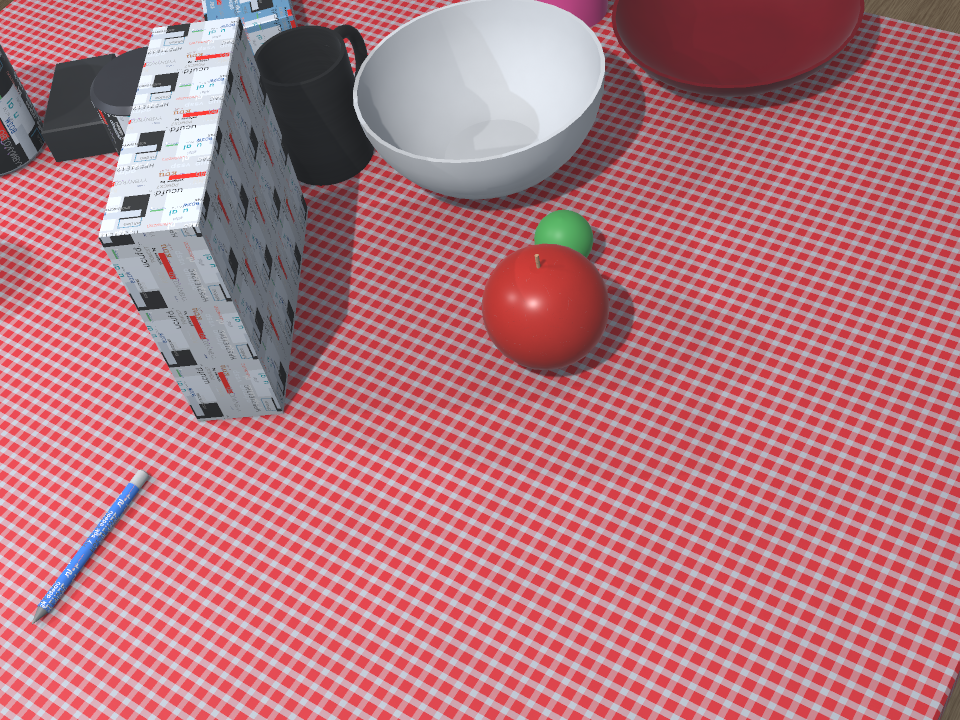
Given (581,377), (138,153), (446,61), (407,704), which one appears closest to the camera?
(407,704)

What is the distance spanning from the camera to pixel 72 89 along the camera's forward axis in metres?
1.037

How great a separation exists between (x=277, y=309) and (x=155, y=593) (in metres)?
0.199

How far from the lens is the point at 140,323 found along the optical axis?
905 mm

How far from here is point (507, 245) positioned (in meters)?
0.898

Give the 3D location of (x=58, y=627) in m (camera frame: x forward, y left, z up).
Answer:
(0.757, 0.249, -0.158)

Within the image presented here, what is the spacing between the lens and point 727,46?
99.1 centimetres

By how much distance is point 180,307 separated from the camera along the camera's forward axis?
75.2cm

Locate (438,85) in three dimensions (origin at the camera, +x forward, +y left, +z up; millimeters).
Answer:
(979, 32, 209)

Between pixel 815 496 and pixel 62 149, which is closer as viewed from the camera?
pixel 815 496

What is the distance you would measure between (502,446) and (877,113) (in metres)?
0.381

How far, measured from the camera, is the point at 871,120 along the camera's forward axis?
3.022ft

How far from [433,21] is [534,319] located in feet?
0.999

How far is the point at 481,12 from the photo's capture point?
0.962 m

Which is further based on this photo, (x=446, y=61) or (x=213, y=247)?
(x=446, y=61)

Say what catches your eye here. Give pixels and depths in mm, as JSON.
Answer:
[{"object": "box", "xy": [209, 220], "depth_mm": 720}, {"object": "block", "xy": [75, 112], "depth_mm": 1017}]

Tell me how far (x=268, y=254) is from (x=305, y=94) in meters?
0.136

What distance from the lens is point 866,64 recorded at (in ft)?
3.148
